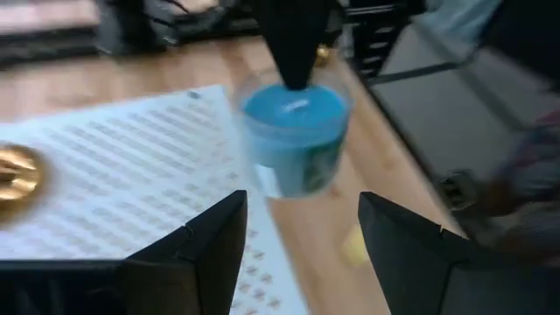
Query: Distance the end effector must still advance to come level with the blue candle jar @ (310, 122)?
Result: 1.0 inches.
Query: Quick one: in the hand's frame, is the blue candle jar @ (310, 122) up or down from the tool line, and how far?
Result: Up by 1.1 inches.
